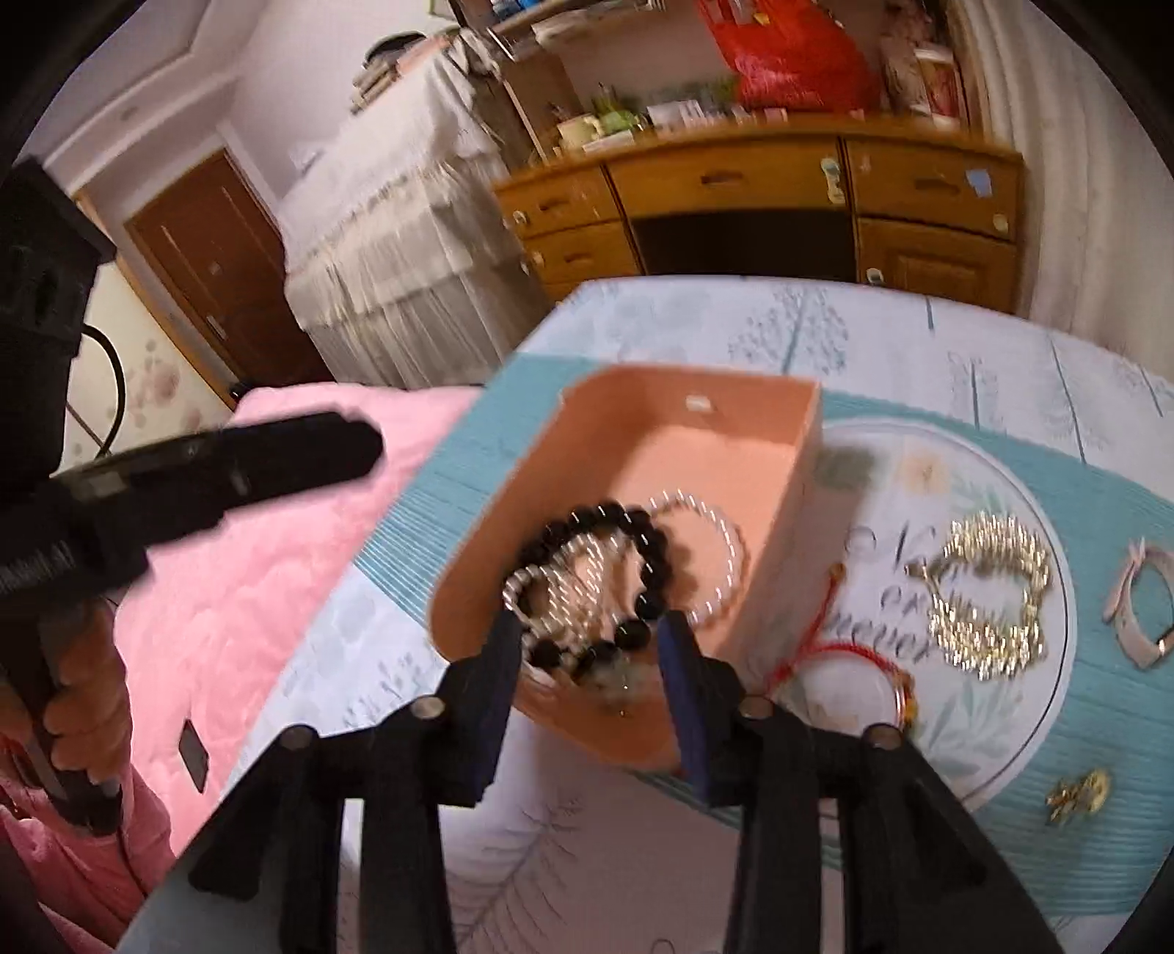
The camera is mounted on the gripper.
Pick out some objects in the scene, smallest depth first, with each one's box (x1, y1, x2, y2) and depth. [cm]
red string bracelet: [765, 563, 917, 731], 13.4 cm
black bead bracelet: [516, 500, 673, 682], 17.8 cm
white pearl bracelet: [647, 488, 745, 630], 18.7 cm
white pearl bracelet: [502, 534, 605, 644], 21.2 cm
orange plastic box: [429, 365, 821, 770], 23.1 cm
wooden desk: [496, 117, 1024, 313], 51.1 cm

